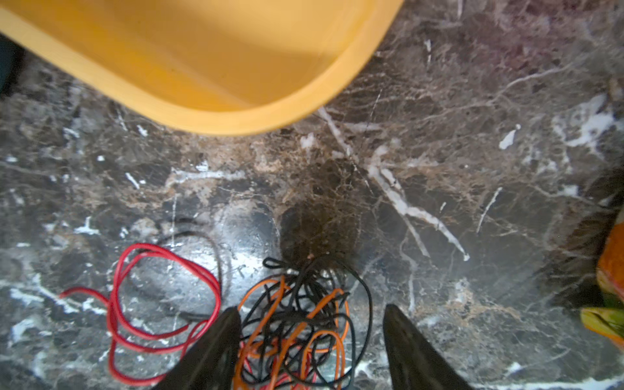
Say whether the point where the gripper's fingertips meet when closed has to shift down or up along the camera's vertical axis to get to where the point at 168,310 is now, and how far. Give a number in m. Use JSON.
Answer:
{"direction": "down", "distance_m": 0.019}

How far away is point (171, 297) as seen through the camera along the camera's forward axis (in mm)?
136

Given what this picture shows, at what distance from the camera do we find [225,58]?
11.3 cm

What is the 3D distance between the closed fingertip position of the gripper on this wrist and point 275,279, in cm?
4.5

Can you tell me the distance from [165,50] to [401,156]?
135 mm

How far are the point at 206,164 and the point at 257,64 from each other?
0.189ft

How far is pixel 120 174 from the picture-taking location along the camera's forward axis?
0.125m

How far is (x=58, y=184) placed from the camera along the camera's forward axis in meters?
0.126

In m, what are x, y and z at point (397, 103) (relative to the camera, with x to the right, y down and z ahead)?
(0.047, -0.046, 0.119)

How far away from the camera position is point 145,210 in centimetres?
12.8

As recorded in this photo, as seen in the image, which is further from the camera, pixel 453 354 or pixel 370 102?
pixel 453 354

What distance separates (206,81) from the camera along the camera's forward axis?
0.372 ft

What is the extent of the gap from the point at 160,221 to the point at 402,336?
13.6 centimetres

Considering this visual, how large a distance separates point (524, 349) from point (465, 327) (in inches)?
1.65

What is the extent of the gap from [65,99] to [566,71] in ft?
0.891

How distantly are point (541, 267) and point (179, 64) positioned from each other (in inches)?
9.21

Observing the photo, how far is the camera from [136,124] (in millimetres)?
121

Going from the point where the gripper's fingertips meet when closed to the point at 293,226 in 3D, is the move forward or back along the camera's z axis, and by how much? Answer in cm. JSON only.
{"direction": "forward", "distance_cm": 3.5}

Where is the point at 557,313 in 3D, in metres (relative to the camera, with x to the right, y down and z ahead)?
(0.155, 0.071, 0.137)

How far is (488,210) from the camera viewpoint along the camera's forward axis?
0.127 m

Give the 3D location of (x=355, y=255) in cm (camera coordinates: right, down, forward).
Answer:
(2.6, 3.5, 13.2)

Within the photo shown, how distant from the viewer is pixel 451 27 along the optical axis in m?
0.114

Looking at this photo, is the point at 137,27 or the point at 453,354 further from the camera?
the point at 453,354

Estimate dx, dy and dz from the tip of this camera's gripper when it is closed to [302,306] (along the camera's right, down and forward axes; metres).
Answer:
(-0.005, 0.016, 0.042)
